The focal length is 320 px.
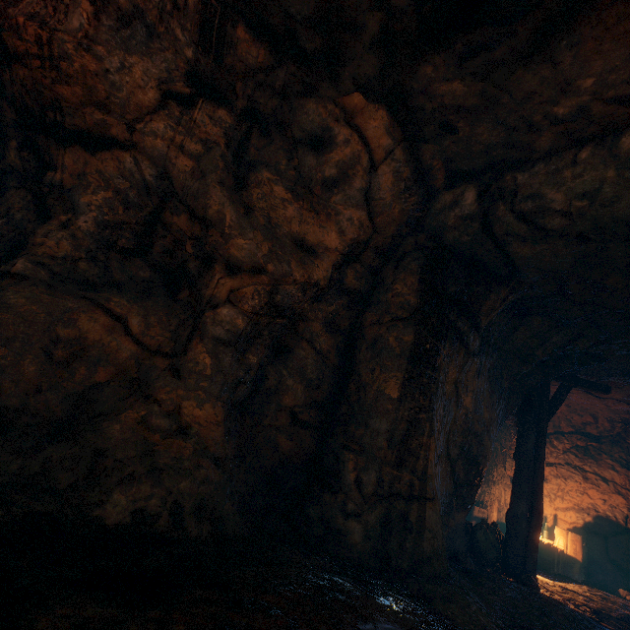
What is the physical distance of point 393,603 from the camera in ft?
7.93

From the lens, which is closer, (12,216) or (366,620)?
(366,620)

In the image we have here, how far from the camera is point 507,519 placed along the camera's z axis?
6.27 meters

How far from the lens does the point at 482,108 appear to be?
3740 millimetres

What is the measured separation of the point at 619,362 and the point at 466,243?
4900mm

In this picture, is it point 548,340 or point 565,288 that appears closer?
point 565,288

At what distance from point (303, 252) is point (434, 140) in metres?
2.32

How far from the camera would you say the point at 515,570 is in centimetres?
588

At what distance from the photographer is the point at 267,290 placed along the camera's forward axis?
390cm

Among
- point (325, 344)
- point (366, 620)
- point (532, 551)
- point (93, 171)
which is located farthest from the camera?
point (532, 551)

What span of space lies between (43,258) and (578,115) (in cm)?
603

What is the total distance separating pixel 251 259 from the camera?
3.82 m

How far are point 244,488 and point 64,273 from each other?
3.20 m

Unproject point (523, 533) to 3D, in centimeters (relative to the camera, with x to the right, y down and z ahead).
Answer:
(404, 423, 611)

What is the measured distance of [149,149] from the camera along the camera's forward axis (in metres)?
3.68

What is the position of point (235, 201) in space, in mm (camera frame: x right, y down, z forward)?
(-971, -1394, 3861)

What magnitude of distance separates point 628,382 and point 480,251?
5.51 meters

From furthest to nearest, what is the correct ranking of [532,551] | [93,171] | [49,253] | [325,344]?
[532,551]
[325,344]
[93,171]
[49,253]

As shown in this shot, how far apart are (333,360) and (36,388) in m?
3.58

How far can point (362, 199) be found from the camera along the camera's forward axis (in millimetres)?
4461

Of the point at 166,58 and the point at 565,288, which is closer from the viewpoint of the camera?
the point at 166,58

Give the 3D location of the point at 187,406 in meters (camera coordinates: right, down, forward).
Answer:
(-1.26, 0.90, 3.10)

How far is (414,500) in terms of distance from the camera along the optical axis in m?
3.90
